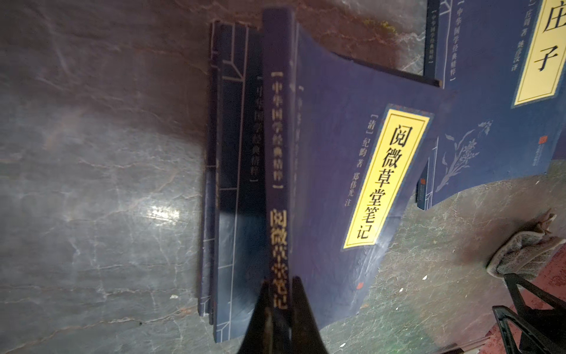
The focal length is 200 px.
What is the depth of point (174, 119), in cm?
11.1
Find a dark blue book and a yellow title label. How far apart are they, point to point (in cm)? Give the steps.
Dark blue book: at (500, 43), depth ≈ 15.6 cm
Yellow title label: at (404, 126), depth ≈ 11.8 cm
Offset in the image plane ≈ 12.1 cm
Depth offset = 15.6 − 11.8 = 3.8 cm
Straight-line distance = √(offset in the image plane² + depth offset²) = √(12.1² + 3.8²) = 12.7 cm
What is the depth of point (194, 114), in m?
0.114
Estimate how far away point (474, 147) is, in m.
0.198
